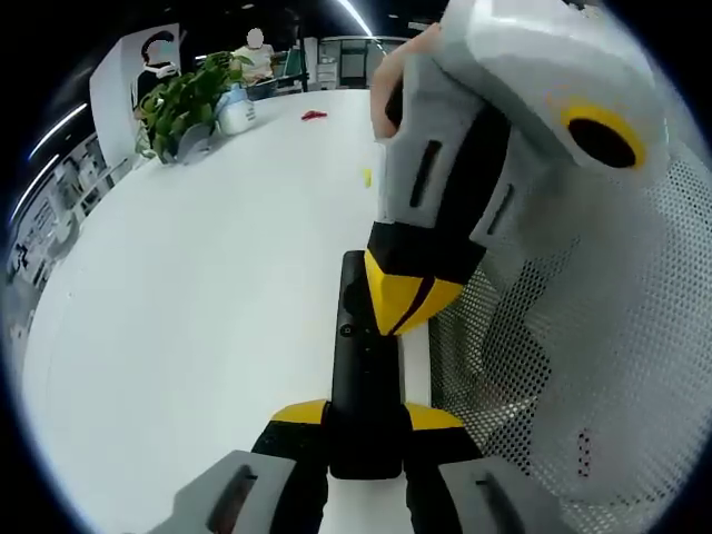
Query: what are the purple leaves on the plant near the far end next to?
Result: the leaves are green, and they're next to a white bottle or container
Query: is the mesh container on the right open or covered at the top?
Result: it's open at the top.
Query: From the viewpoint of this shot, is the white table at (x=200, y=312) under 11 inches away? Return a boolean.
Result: True
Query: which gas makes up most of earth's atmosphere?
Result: nitrogen
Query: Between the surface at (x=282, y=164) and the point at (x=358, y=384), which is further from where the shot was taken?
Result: The surface at (x=282, y=164).
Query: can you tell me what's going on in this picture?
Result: a fisheye view from a gripper shows its yellow-tipped jaws around a long black object on a white table, with a second gripper touching it, a mesh container on the right and a leafy plant and people further back.
